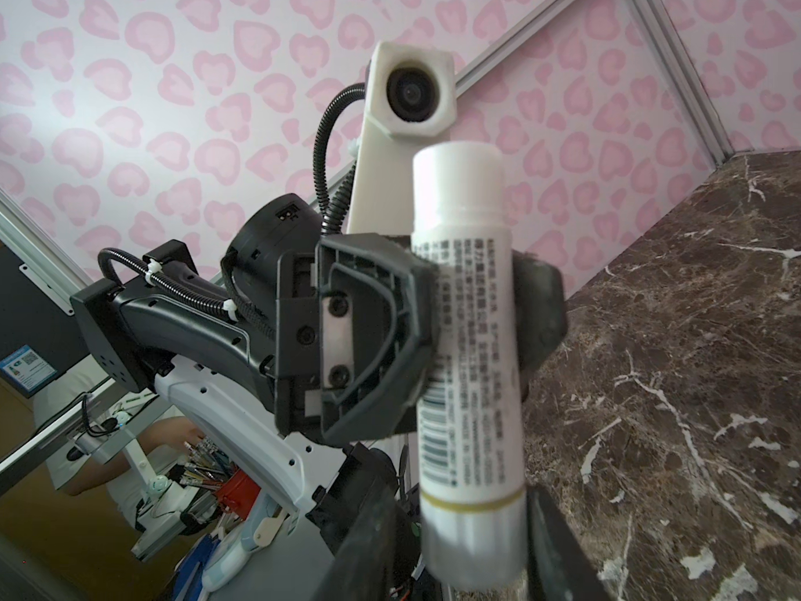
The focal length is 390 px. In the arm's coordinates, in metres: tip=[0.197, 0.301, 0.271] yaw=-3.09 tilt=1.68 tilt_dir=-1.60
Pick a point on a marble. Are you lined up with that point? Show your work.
Marble: pixel (769, 408)
Where the gripper would land if lowered vertically: (451, 477)
Offset right in the image ≈ 0.128 m
Offset up in the image ≈ 0.199 m
Image right, in the arm's axes = (cos(yaw), sin(yaw)) = (cos(-3.09), sin(-3.09)) = (-0.999, -0.052)
Image up, in the arm's axes = (-sin(yaw), cos(yaw)) = (0.052, -0.999)
Move = offset right × image right + offset up × image up = 0.128 × (-0.999, -0.052) + 0.199 × (0.052, -0.999) = (-0.118, -0.205) m
New position = tip + move = (0.197, 0.301) + (-0.118, -0.205) = (0.079, 0.096) m
Length of the move = √((-0.118)² + (-0.205)²) = 0.237 m
Lined up (within 0.02 m)? 0.237 ≥ 0.02, so no
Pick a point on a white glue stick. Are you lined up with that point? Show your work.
White glue stick: pixel (468, 408)
Where the gripper would land if lowered vertically: (451, 477)
Offset right in the image ≈ 0.016 m
Offset up in the image ≈ -0.004 m
Image right, in the arm's axes = (cos(yaw), sin(yaw)) = (cos(-3.09), sin(-3.09)) = (-0.999, -0.052)
Image up, in the arm's axes = (-sin(yaw), cos(yaw)) = (0.052, -0.999)
Move = offset right × image right + offset up × image up = 0.016 × (-0.999, -0.052) + (-0.004) × (0.052, -0.999) = (-0.016, 0.003) m
New position = tip + move = (0.197, 0.301) + (-0.016, 0.003) = (0.181, 0.304) m
Length of the move = √((-0.016)² + 0.003²) = 0.016 m
Lined up (within 0.02 m)? 0.016 < 0.02, so yes
